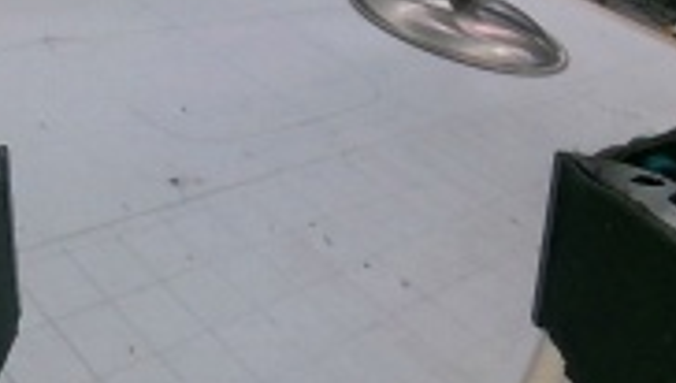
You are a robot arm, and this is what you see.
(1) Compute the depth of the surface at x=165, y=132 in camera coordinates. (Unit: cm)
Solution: 32.4 cm
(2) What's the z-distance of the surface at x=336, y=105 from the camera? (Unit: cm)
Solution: 39.2 cm
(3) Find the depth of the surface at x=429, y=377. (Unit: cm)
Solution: 25.1 cm
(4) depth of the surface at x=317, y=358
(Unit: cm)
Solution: 24.1 cm
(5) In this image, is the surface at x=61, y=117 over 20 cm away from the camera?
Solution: yes
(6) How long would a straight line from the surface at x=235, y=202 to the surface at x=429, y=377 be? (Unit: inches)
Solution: 3.7 in
